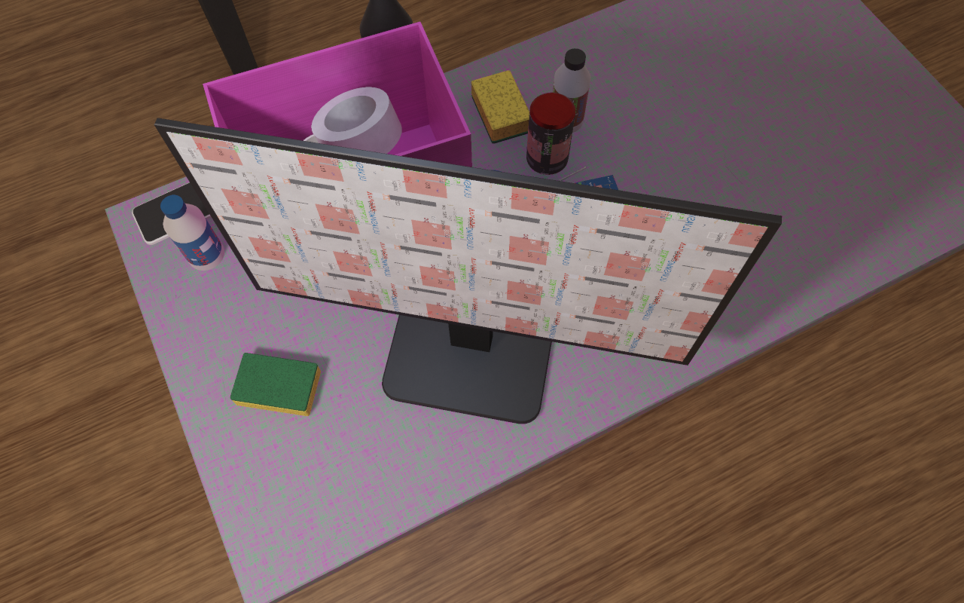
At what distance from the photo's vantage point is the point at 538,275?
0.831 m

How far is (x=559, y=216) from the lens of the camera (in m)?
0.717

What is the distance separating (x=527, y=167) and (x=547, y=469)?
0.859 m

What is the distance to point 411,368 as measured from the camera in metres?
1.082

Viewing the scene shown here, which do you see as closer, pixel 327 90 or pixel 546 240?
pixel 546 240

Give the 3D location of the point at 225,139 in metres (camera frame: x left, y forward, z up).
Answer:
(0.231, 0.708, 0.146)

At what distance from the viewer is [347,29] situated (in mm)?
2410

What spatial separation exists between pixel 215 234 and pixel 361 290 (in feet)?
1.019

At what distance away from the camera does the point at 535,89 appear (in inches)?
50.98

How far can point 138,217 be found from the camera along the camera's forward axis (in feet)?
3.901

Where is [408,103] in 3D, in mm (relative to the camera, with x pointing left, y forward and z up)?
(112, 1201, 302)

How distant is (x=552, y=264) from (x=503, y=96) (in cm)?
52.5

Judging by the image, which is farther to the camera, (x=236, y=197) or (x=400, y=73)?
(x=400, y=73)

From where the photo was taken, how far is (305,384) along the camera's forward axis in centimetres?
105.3

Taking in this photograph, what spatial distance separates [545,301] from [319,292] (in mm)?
294

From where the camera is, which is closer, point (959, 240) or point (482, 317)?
point (482, 317)

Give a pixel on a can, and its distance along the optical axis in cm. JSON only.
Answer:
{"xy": [550, 133], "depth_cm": 112.4}

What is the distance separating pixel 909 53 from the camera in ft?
4.331

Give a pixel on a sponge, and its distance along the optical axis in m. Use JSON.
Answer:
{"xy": [501, 106], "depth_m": 1.232}
